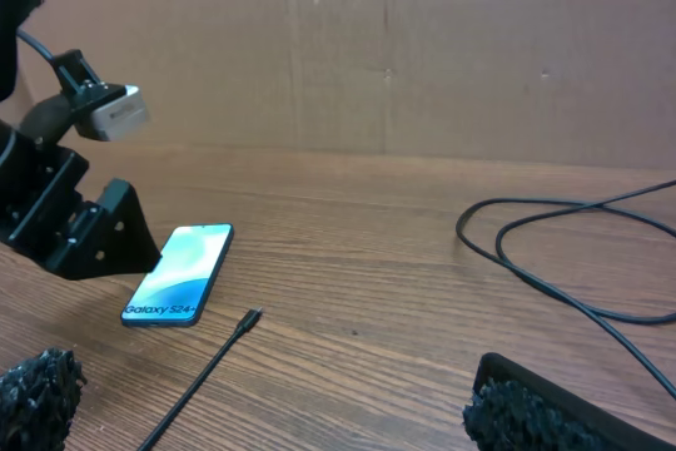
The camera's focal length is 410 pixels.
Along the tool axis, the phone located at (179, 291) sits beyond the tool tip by 0.255 m.
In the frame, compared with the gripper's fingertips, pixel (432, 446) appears lower.
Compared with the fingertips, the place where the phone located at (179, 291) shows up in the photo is higher.
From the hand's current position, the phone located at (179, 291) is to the left.
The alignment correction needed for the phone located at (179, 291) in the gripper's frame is 0.097 m to the left and 0.149 m down.
